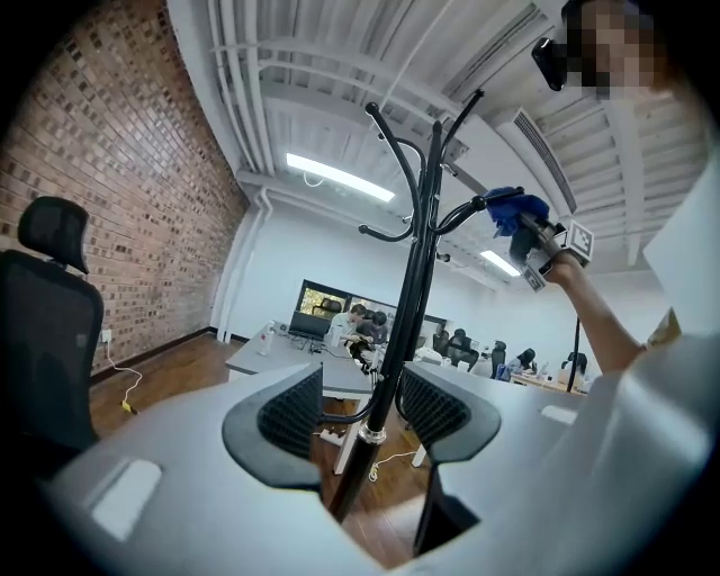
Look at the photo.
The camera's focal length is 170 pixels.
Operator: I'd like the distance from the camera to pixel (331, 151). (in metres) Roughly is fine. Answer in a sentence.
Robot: Looking through the camera, pixel (331, 151) is about 1.87 metres away.
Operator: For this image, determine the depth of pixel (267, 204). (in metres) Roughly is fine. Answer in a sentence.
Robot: Pixel (267, 204) sits 2.24 metres from the camera.
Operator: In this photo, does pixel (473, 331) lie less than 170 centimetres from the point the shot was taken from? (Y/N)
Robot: N
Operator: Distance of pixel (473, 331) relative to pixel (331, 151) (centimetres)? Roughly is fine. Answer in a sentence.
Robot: The segment joining pixel (331, 151) and pixel (473, 331) has a length of 506 centimetres.
